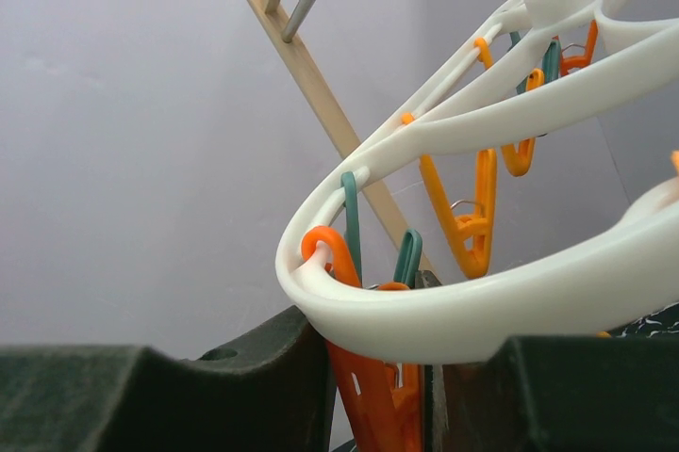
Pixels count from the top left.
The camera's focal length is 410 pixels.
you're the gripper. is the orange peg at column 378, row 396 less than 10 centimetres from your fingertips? yes
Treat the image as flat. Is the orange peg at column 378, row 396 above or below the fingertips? below
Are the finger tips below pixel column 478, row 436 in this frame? no
